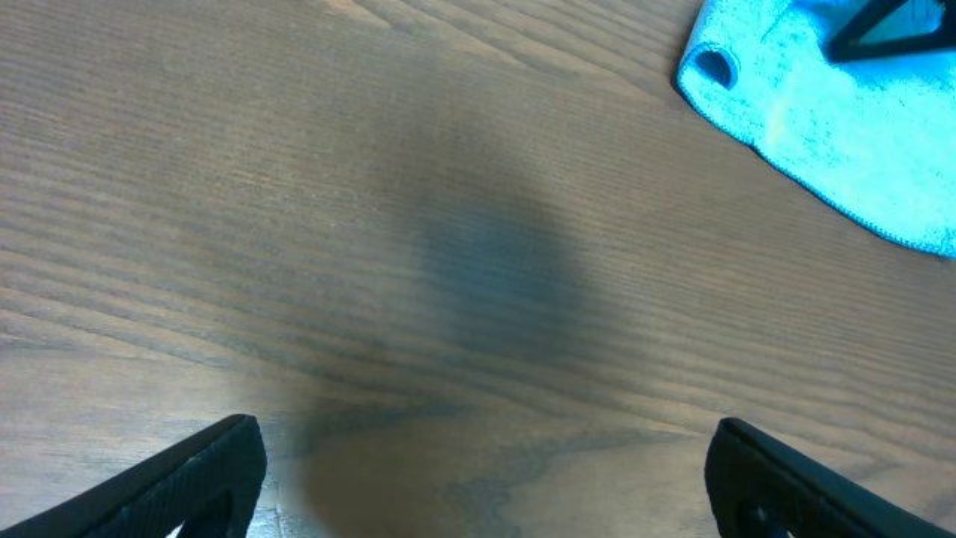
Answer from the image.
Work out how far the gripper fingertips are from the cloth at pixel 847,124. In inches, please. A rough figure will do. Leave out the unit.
13
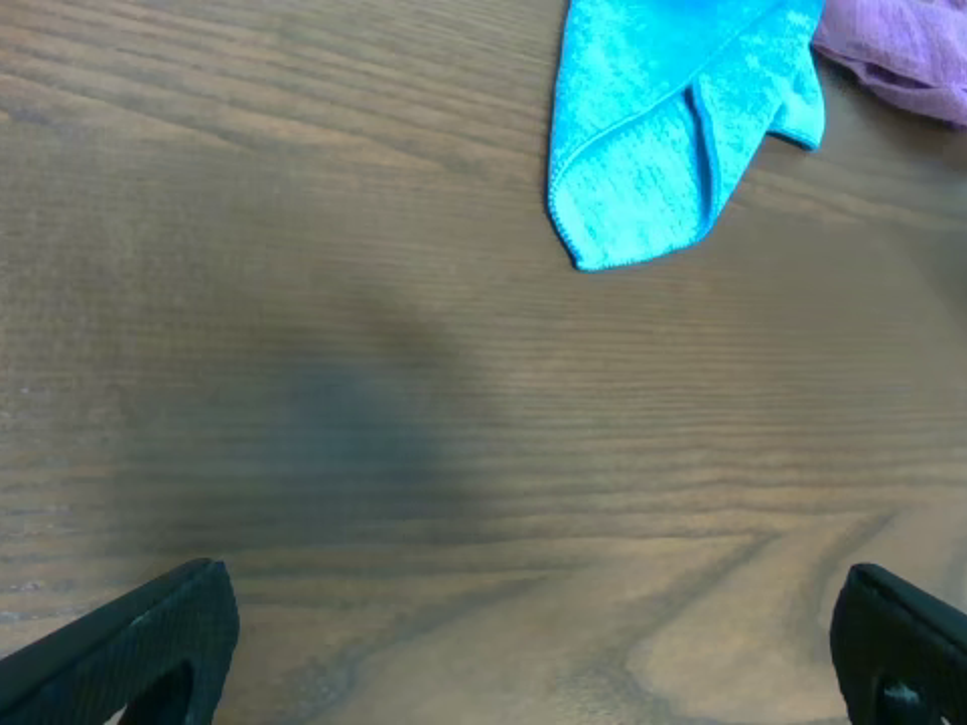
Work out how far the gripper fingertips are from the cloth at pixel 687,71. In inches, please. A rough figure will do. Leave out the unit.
15
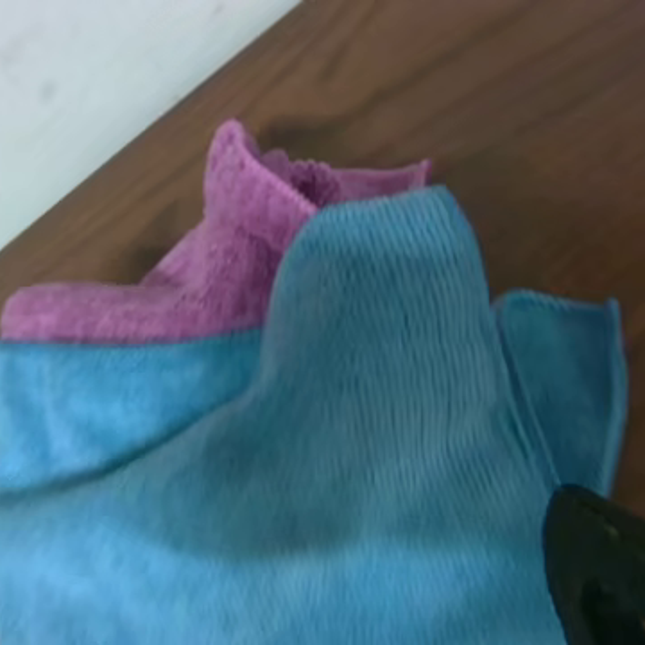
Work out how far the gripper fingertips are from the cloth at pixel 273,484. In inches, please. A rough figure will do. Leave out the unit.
3
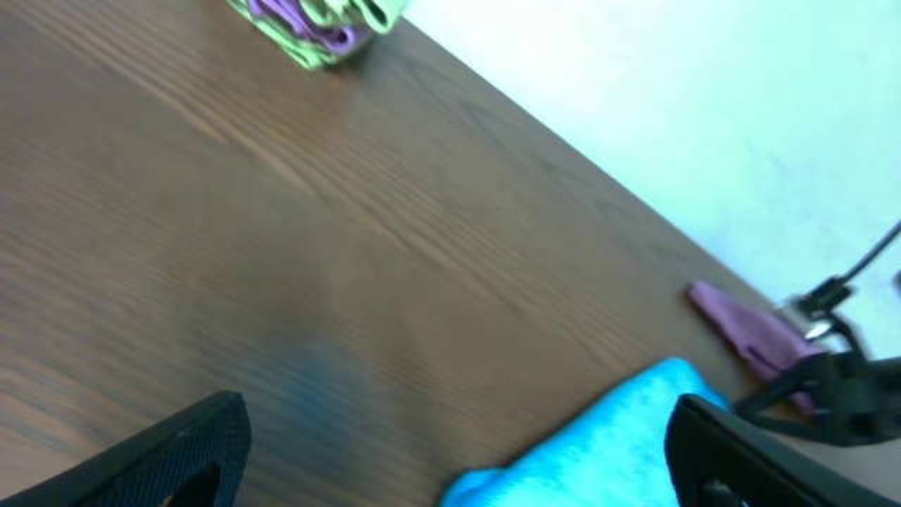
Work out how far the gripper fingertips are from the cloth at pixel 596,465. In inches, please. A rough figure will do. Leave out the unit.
9
